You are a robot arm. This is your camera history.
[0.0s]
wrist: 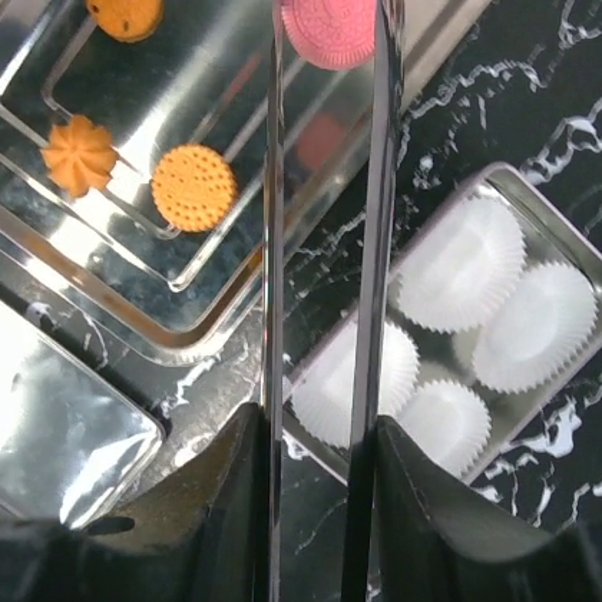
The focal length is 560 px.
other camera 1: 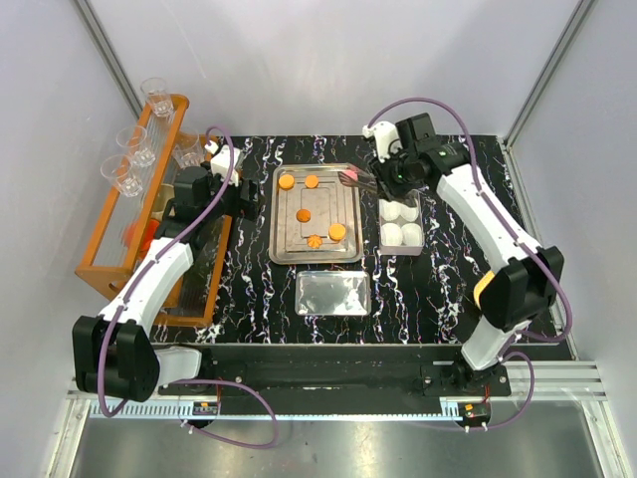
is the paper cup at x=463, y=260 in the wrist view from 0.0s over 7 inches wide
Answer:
no
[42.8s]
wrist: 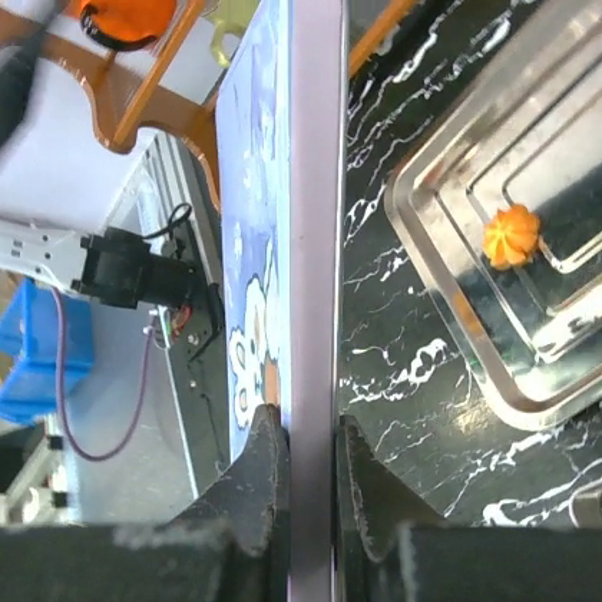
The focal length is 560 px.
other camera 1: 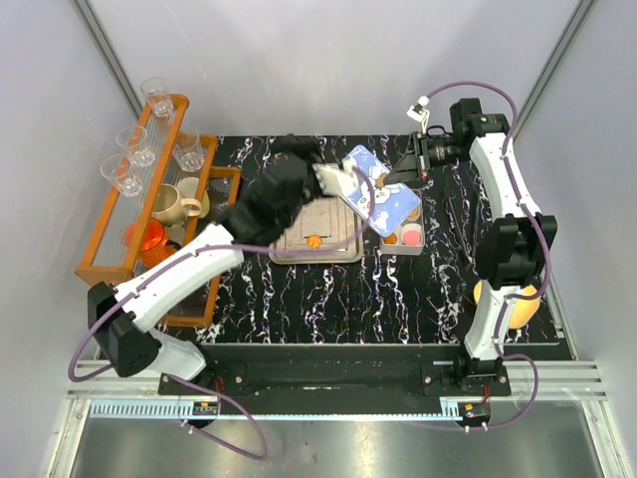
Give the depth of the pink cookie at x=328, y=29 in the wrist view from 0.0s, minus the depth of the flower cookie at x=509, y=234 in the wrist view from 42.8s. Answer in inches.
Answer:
-7.7 inches
